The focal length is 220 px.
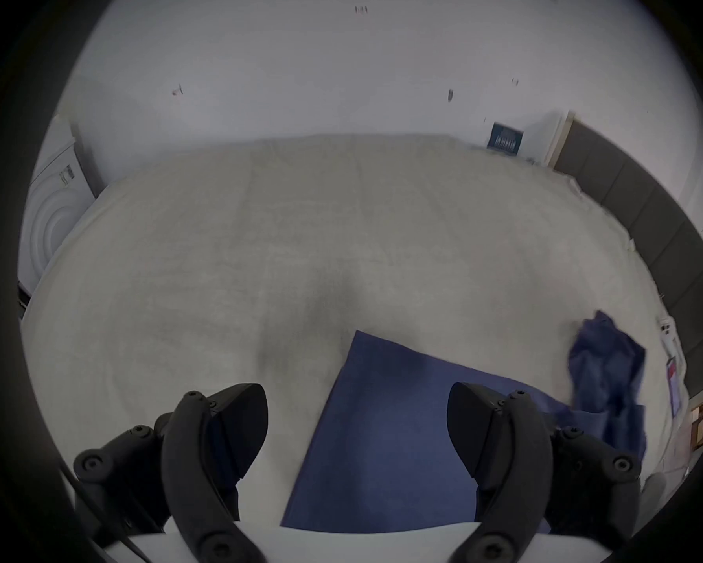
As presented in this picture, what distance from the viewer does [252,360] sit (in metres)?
0.185

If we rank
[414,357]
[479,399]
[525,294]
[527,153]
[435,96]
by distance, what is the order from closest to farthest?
[479,399] → [414,357] → [525,294] → [435,96] → [527,153]

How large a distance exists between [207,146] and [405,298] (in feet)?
2.890

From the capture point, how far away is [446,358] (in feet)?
0.633

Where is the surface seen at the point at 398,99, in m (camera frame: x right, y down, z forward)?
(0.158, -0.633, 0.594)

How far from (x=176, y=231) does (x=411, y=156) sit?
21.25 inches

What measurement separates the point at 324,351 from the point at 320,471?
4.13 inches

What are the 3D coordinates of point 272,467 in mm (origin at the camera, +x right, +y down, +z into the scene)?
(-65, 149, 130)

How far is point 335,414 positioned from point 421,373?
0.082m

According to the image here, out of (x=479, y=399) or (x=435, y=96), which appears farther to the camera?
(x=435, y=96)

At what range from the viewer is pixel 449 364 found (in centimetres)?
18.6

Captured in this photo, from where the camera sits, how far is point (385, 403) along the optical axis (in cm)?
16.5

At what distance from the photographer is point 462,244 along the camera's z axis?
29.0 cm

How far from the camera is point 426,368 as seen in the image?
184mm

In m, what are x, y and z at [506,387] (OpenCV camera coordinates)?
(0.150, 0.104, 0.166)

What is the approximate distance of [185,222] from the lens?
311 millimetres

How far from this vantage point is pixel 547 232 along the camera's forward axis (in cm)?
32.9

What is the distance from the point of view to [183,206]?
34.3 centimetres

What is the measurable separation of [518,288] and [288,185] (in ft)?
1.337

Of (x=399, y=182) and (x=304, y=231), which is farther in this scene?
(x=399, y=182)

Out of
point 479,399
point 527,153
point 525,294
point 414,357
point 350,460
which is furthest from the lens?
point 527,153

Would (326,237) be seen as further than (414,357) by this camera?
Yes

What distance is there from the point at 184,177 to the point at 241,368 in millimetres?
545
